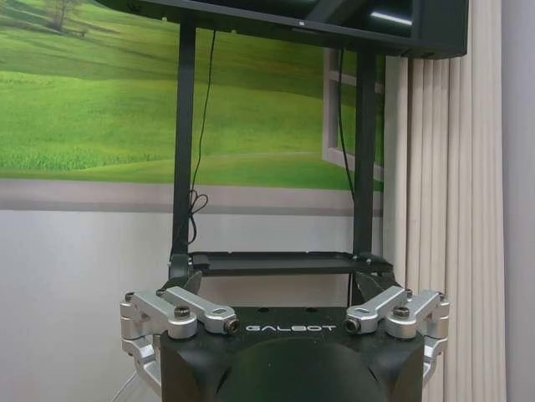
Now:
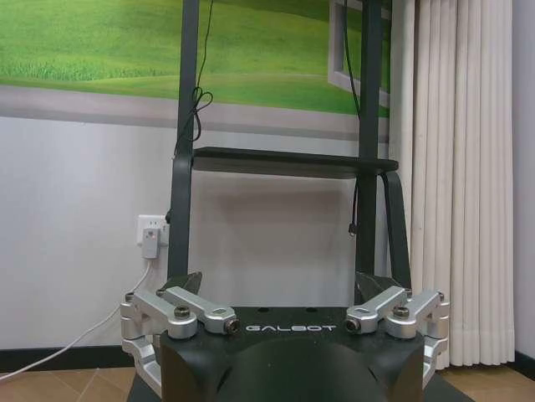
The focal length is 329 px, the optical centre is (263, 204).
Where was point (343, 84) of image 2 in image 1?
[336, 160]
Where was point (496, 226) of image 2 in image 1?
[488, 305]
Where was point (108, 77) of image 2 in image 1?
[101, 164]
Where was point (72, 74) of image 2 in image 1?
[65, 164]
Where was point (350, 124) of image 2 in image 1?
[344, 200]
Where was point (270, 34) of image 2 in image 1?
[264, 114]
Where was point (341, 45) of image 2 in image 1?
[335, 121]
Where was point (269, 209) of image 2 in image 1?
[265, 289]
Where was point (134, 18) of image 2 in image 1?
[127, 104]
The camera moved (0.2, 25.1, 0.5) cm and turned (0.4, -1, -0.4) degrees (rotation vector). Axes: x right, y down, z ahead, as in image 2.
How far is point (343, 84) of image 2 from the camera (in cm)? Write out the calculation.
In image 1: (336, 160)
Lens distortion: small
With the camera's turn undone = (336, 160) rotated by (-0.4, 1, 0.4) degrees = (342, 163)
Disparity in y = 163 - 84 = 79 px
Pixels from centre = 163 - 204 = -41 px
Depth = (focal length · move down - pixels from centre · move ahead) / disparity = (329 · 25.1 - (-41) · 0.5) / 79 = (8257.9 - (-20.5)) / 79 = 8278.4 / 79 = 104.8 cm
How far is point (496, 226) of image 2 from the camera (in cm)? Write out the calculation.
In image 1: (488, 305)
Lens distortion: small
With the camera's turn undone = (488, 305) rotated by (-0.4, 1, 0.4) degrees = (496, 310)
Disparity in y = 310 - 226 = 84 px
Pixels from centre = 310 - 204 = 106 px
Depth = (focal length · move down - pixels from centre · move ahead) / disparity = (329 · 25.1 - 106 · 0.5) / 84 = (8257.9 - 53) / 84 = 8204.9 / 84 = 97.7 cm
